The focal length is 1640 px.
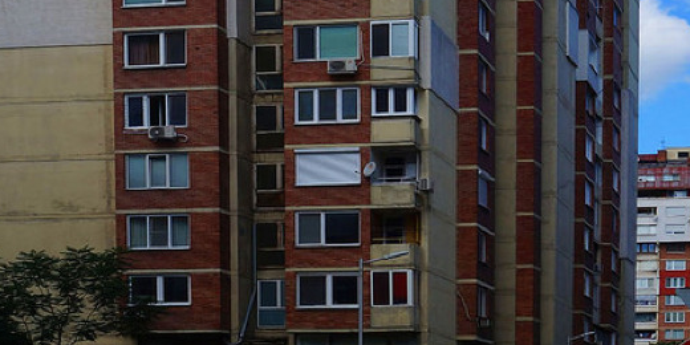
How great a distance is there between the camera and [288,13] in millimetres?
56473

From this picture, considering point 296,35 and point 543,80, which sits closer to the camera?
point 296,35

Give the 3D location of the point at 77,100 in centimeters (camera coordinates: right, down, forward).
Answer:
(-969, -262, 5911)

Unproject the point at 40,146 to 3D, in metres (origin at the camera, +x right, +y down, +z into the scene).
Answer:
(-11.08, -0.94, 59.26)

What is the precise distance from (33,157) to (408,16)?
1462cm

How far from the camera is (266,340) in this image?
58.9m

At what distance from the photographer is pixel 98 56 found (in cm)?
5890

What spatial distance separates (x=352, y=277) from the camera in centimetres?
5594

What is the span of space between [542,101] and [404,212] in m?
17.8

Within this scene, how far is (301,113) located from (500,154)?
13.9 m

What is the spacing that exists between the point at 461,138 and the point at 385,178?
5.99 meters

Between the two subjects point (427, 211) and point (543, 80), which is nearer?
point (427, 211)

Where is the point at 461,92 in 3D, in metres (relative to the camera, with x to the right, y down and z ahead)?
(4.37, -3.03, 62.03)

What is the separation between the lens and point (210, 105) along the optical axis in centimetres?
5728

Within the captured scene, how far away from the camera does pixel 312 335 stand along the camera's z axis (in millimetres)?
56716

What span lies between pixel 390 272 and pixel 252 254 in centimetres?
624

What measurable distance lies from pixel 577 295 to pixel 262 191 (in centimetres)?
2396

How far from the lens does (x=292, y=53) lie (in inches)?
2226

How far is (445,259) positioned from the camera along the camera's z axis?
195 ft

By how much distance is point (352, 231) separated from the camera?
184ft
